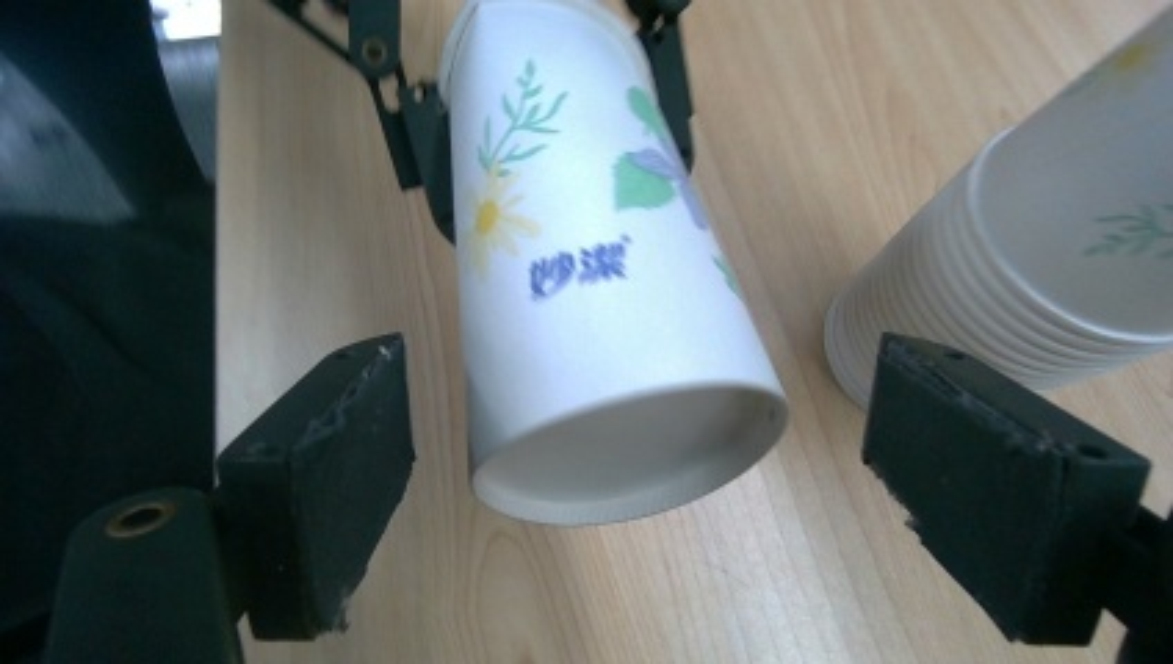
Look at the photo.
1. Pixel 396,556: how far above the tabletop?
Its height is 0.0 centimeters.
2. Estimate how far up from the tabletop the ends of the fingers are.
The drop is 12.8 centimeters.
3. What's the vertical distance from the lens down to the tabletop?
It's 23.4 centimeters up.
